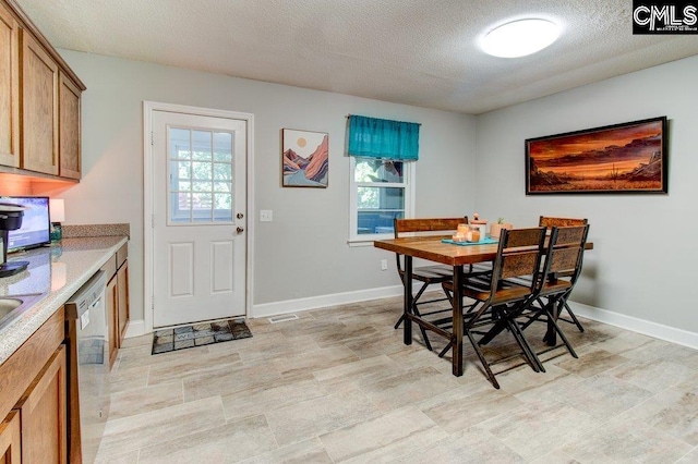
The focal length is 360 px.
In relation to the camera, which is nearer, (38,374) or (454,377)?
(38,374)

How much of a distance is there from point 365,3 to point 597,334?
3.25m

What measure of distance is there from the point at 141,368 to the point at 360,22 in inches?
110

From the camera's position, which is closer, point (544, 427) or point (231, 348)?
point (544, 427)

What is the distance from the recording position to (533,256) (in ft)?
7.96

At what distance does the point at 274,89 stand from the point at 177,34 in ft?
3.75

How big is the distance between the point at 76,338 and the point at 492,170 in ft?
15.1

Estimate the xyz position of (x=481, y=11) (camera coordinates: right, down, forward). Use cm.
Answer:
(82, -137, 226)

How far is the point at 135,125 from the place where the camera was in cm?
307

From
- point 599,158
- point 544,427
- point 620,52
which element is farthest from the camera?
point 599,158

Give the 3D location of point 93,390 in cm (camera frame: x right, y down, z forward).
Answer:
(-109, 67, 154)

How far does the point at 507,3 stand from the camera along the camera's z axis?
2.17 metres

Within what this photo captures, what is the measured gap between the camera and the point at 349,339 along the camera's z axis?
308cm

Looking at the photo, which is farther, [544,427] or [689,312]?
[689,312]

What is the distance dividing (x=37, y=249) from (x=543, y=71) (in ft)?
13.5

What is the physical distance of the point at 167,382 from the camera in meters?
2.33

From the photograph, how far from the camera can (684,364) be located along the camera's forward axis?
2.62 metres

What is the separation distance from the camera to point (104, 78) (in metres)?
2.96

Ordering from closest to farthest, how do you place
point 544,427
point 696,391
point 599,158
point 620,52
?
point 544,427 < point 696,391 < point 620,52 < point 599,158

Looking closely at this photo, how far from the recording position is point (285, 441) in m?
1.79

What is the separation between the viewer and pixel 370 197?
4367 mm

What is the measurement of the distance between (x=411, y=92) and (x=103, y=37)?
2.76 m

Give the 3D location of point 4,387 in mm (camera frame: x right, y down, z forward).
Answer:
(-842, 380, 887)
